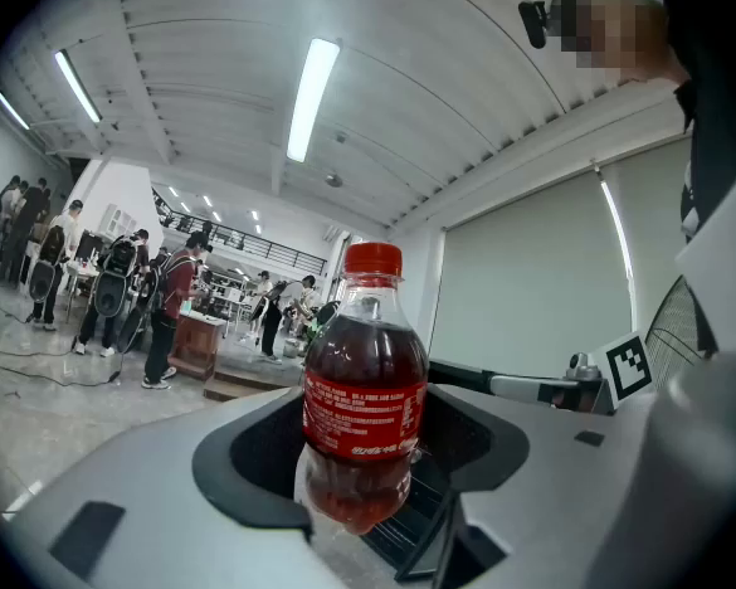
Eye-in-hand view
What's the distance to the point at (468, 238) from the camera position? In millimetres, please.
Close to 1805 millimetres.
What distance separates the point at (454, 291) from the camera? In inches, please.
I'd say 72.7 inches.
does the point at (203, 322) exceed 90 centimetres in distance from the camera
yes
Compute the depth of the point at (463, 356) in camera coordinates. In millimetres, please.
That's 1565 millimetres.
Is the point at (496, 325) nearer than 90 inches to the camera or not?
yes
